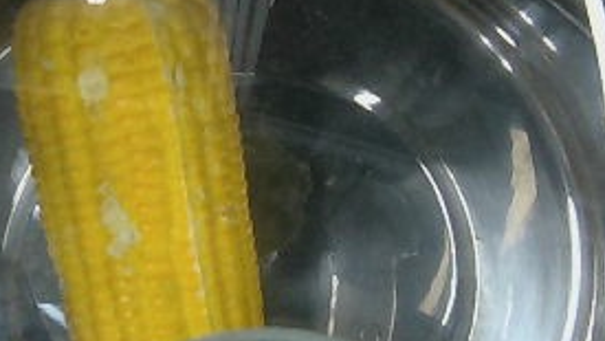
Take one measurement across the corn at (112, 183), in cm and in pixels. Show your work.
Actual span ~ 4.8 cm
Endpoints: (40, 199), (240, 157)
Apparent span = sqrt((240 - 40)**2 + (199 - 157)**2) = 204 px
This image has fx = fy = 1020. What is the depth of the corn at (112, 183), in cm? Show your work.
Distance from the camera = focal length * actual span / apparent span = 1020 * 4.8 / 204 = 24.0 cm
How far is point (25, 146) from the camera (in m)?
0.244
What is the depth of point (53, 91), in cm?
22.9
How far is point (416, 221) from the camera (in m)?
0.284
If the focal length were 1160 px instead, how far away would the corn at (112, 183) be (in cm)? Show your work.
Distance from the camera = focal length * actual span / apparent span = 1160 * 4.8 / 204 = 27.3 cm
